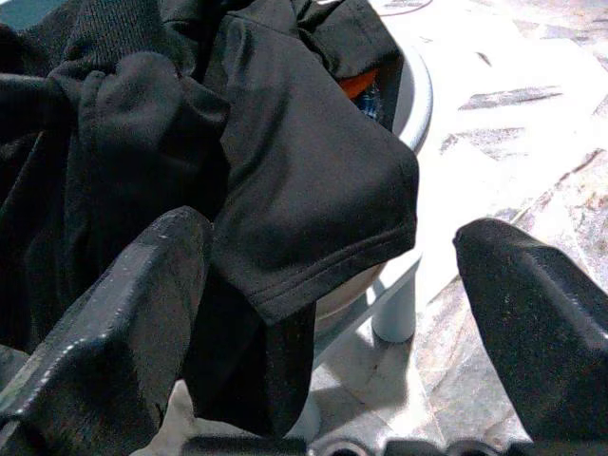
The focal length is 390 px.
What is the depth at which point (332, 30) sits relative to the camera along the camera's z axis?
0.316 metres

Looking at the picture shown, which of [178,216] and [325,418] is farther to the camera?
[325,418]

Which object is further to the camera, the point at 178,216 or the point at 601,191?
the point at 601,191

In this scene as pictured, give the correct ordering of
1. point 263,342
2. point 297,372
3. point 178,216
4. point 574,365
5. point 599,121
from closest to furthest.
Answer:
1. point 574,365
2. point 178,216
3. point 263,342
4. point 297,372
5. point 599,121

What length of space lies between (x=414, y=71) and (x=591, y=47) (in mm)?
1288

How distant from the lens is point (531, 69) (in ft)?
3.773

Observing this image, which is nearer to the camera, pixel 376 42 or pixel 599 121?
pixel 376 42

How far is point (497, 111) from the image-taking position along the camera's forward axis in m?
1.055

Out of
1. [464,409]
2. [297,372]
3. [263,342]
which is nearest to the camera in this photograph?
[263,342]

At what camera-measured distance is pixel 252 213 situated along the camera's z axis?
208 mm

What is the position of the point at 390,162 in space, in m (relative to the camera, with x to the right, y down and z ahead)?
(0.051, -0.037, 0.226)

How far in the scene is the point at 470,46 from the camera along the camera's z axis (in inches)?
49.09

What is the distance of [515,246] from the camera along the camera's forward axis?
79 millimetres

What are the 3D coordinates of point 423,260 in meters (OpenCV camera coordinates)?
(0.250, 0.074, 0.807)

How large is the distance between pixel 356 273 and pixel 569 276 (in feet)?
0.486

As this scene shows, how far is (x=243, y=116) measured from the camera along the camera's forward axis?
249 millimetres

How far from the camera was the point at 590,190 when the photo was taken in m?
0.882

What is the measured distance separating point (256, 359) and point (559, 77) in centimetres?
129.8

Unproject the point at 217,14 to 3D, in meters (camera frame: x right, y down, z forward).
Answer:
(-0.066, -0.158, 0.282)

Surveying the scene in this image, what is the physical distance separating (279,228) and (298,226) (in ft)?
0.034

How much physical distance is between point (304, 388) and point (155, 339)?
21.4 centimetres

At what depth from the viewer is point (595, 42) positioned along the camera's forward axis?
1210mm

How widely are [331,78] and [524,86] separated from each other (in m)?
1.095
